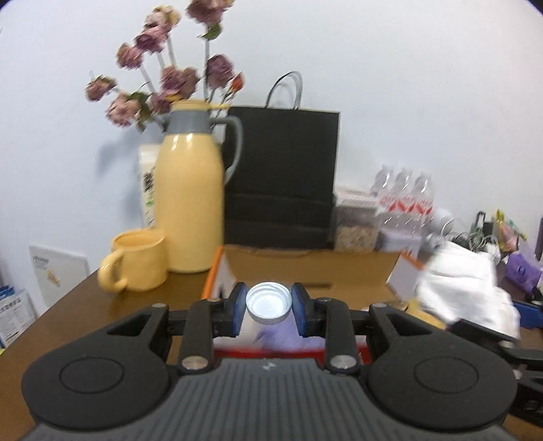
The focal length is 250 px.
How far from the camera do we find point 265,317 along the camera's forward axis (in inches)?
5.12

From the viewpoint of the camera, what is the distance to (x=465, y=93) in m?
0.542

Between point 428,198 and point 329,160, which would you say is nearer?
point 329,160

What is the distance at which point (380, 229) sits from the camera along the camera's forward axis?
60.0 cm

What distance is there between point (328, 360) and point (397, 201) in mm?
645

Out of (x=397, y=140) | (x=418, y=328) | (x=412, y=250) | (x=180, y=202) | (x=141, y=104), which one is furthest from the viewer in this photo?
(x=397, y=140)

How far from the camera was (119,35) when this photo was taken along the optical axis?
535 millimetres

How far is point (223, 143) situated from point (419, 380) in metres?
0.564

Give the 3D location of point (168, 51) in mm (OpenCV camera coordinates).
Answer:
(-290, -503, 556)

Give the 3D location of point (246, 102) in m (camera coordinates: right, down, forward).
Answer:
(-0.061, -0.322, 0.603)

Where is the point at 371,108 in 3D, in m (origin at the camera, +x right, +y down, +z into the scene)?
(0.272, -0.319, 0.589)

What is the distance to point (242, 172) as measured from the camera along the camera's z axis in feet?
1.826

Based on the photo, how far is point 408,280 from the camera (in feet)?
1.267

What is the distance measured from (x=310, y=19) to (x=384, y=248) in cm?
64.9

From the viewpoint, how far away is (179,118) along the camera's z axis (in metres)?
0.401

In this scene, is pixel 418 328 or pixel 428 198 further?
pixel 428 198

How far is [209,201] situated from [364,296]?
1.048 feet

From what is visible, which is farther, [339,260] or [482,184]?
[482,184]

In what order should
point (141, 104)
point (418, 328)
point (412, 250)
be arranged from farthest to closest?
point (412, 250), point (141, 104), point (418, 328)

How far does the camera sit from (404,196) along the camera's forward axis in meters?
0.613

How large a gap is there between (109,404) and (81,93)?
0.959 metres

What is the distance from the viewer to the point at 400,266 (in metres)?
0.415

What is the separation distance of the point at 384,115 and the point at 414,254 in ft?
1.239
